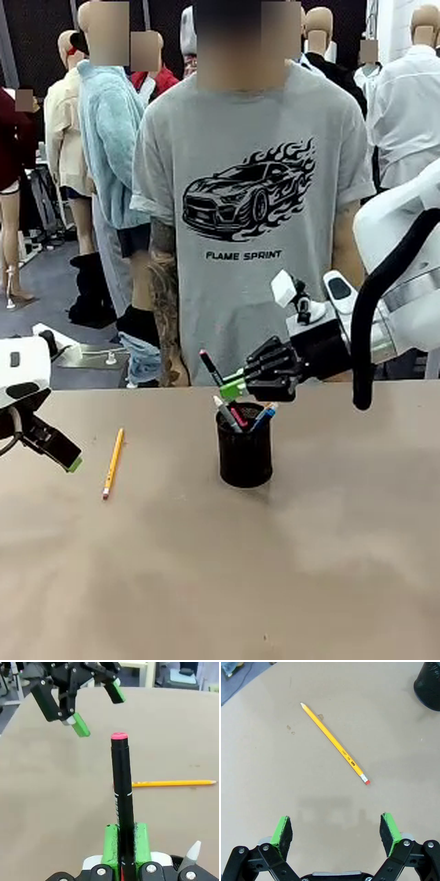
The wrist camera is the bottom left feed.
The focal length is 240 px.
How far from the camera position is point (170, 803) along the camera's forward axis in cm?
36.1

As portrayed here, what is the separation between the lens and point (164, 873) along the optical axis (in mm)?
93

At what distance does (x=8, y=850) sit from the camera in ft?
1.02

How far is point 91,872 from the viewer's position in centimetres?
9.5

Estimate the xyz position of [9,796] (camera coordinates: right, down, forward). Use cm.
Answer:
(-17.1, 4.0, 38.2)

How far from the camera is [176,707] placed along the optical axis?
1.834 ft

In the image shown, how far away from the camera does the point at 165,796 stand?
36.9 centimetres

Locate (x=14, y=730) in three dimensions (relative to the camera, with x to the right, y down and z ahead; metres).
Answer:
(-0.220, -0.096, 0.515)

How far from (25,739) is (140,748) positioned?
24.4 centimetres

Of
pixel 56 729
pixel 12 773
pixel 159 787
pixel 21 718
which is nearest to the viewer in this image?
pixel 159 787

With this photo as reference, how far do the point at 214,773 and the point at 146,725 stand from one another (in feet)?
0.60

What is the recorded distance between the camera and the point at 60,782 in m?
0.40

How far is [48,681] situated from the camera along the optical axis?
282mm

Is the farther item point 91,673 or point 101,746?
point 101,746

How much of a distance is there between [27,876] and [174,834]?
21.3 cm

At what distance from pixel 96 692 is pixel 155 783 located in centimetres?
35.2

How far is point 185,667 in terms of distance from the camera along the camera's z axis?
2349mm

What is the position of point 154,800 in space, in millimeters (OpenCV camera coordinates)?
(70, 44, 366)

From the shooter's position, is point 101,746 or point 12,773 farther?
point 101,746

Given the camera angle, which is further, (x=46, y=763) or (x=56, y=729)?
(x=56, y=729)

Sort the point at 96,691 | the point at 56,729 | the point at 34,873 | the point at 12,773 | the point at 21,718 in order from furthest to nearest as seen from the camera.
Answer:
the point at 96,691, the point at 21,718, the point at 56,729, the point at 12,773, the point at 34,873

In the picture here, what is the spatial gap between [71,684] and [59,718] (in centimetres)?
4.9

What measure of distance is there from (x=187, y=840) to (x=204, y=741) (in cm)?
23.7
